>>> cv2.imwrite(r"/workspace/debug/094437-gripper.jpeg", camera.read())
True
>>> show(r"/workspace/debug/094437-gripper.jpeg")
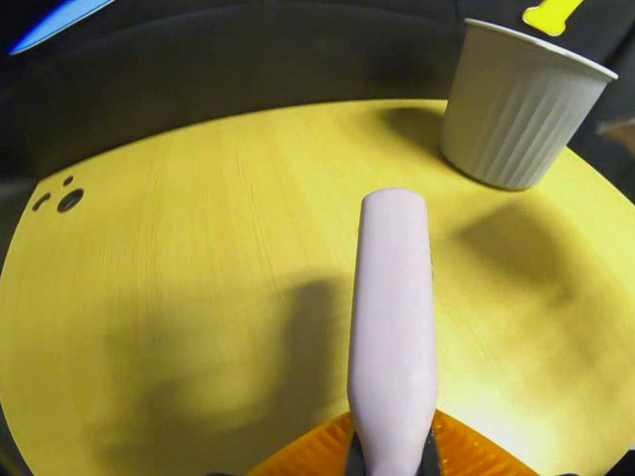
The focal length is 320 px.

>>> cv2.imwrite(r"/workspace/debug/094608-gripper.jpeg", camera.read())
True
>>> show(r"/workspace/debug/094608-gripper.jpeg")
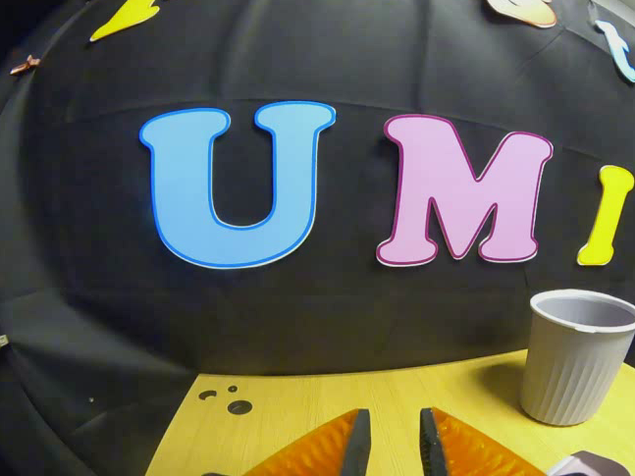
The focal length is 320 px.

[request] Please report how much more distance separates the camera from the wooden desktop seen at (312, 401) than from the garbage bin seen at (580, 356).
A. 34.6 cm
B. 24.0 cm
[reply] B
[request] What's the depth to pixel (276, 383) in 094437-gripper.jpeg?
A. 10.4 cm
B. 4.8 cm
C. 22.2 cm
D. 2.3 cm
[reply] C
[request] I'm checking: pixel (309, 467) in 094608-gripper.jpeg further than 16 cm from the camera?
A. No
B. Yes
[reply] A
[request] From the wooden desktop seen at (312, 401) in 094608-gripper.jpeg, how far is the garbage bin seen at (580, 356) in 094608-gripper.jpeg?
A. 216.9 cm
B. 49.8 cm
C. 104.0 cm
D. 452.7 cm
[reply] B
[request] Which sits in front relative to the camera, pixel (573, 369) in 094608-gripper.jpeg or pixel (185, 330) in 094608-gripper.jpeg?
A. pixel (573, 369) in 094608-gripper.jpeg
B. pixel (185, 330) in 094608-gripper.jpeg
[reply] A
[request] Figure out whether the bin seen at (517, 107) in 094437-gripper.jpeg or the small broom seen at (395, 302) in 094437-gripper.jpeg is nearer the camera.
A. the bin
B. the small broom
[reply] B
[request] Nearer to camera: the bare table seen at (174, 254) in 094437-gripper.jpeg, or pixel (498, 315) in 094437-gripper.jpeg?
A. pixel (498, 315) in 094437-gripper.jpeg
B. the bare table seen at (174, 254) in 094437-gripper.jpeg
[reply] A
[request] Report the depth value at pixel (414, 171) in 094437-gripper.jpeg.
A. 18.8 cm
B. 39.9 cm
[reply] B
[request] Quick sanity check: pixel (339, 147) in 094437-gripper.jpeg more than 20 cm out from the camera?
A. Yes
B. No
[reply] A
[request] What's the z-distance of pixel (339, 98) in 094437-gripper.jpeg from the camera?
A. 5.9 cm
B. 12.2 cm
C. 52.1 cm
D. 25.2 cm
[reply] C
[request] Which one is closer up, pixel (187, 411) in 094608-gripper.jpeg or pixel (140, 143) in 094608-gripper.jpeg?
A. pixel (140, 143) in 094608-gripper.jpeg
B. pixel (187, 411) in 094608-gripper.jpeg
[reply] A
